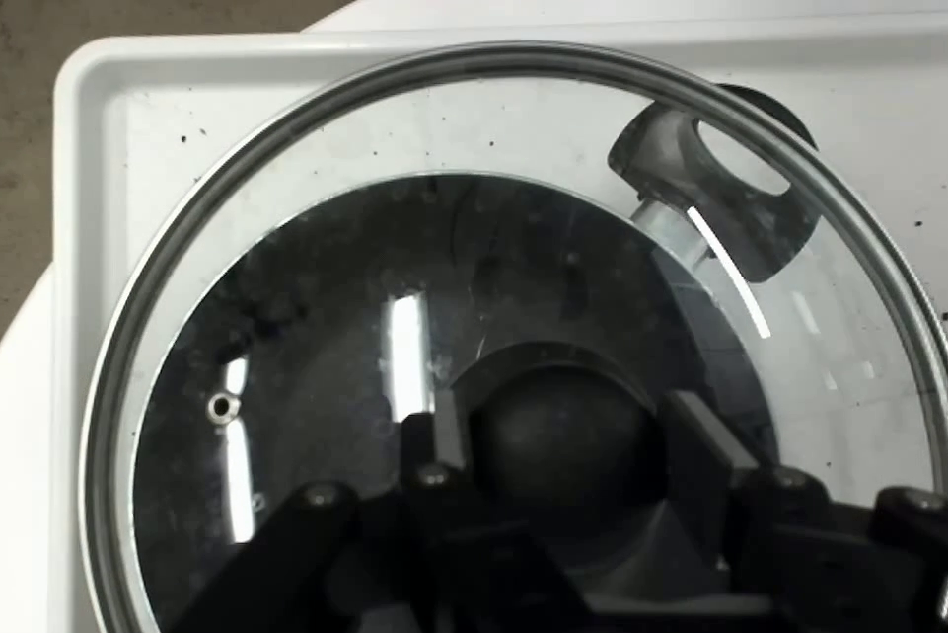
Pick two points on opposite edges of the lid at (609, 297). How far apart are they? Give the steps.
True size ~ 24.8 cm
Opposite edges: (90, 397), (890, 243)
Apparent size = sqrt((890 - 90)**2 + (397 - 243)**2) = 815 px
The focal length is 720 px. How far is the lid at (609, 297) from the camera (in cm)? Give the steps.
Distance = focal length * true size / apparent size = 720 * 24.8 / 815 = 21.9 cm
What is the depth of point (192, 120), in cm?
39.1
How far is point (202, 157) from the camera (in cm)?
39.0
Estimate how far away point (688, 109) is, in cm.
23.4
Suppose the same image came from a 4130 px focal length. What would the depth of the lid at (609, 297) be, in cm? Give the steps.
Distance = focal length * true size / apparent size = 4130 * 24.8 / 815 = 125.7 cm
